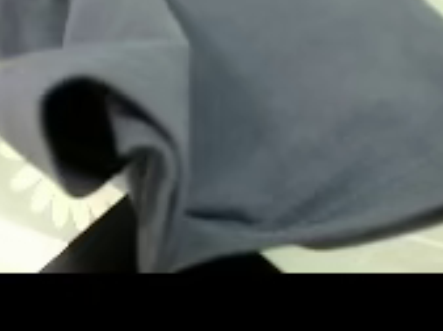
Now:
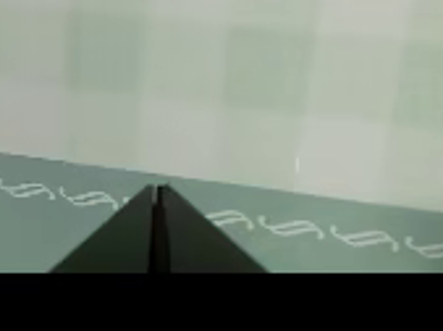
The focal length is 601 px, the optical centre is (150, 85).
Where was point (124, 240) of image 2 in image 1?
on the gripper
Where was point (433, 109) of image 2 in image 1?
out of view
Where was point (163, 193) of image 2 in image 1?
on the gripper
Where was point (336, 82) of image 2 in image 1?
out of view
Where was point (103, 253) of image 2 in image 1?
on the gripper
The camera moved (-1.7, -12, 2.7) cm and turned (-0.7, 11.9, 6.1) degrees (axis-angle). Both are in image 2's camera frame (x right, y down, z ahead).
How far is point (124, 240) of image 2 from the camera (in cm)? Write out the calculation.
In image 1: it moves with the camera, so can't triangulate
Depth ≈ 14.8 cm
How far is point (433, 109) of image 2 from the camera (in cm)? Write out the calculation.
In image 1: out of view, so can't triangulate
Depth ≈ 29.3 cm
